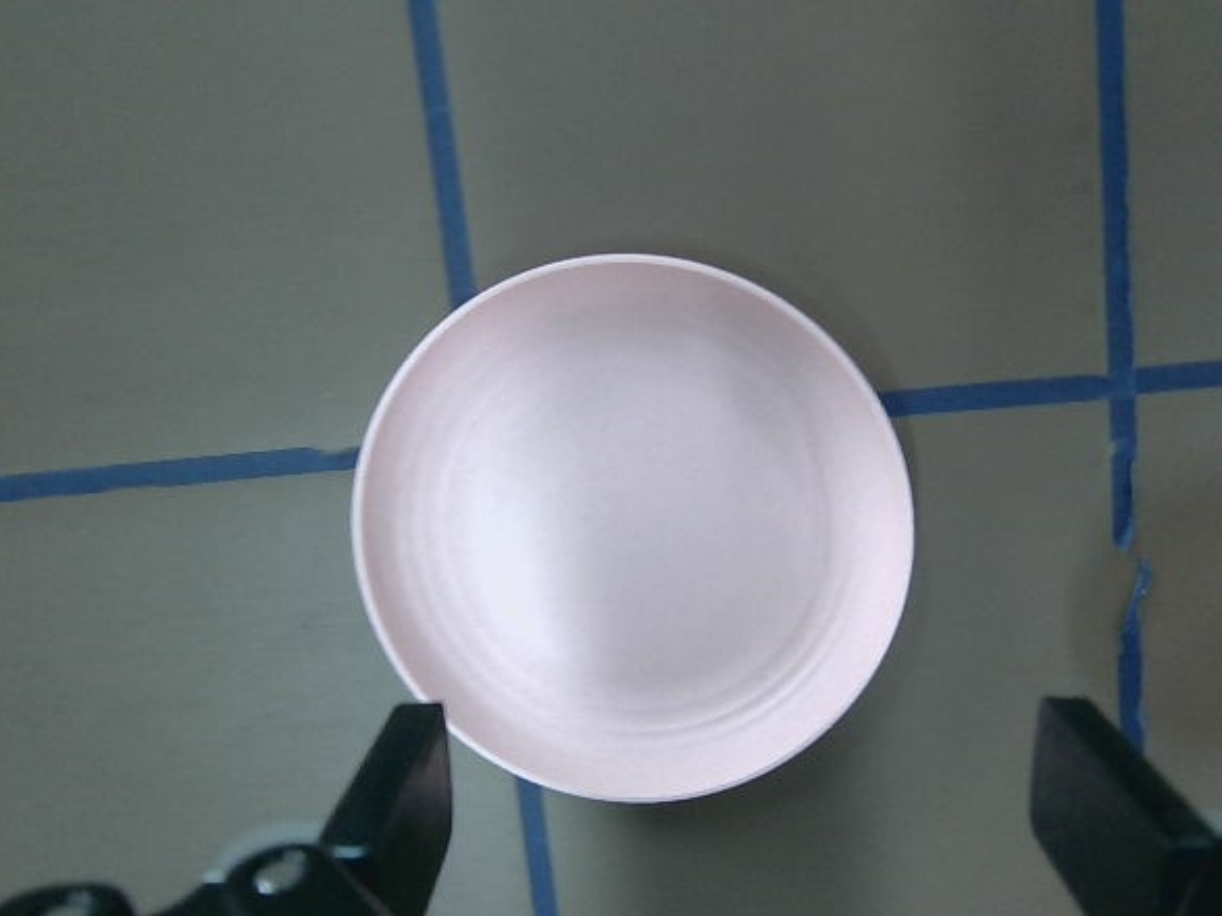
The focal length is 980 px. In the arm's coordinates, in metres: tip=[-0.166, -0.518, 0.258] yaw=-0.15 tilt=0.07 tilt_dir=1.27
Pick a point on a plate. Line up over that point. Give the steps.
Plate: pixel (631, 511)
Going straight down, the gripper lands at: (706, 526)
Error right in the image ≈ -0.027 m
Error up in the image ≈ 0.007 m
Image right, in the arm's axes = (cos(yaw), sin(yaw)) = (cos(-0.15), sin(-0.15)) = (0.989, -0.149)
Image up, in the arm's axes = (-sin(yaw), cos(yaw)) = (0.149, 0.989)
Move = error right × image right + error up × image up = -0.027 × (0.989, -0.149) + 0.007 × (0.149, 0.989) = (-0.026, 0.011) m
New position = tip + move = (-0.166, -0.518) + (-0.026, 0.011) = (-0.192, -0.507) m
Length of the move = √((-0.026)² + 0.011²) = 0.028 m
Already lined up (within 0.02 m)? 0.028 ≥ 0.02, so no
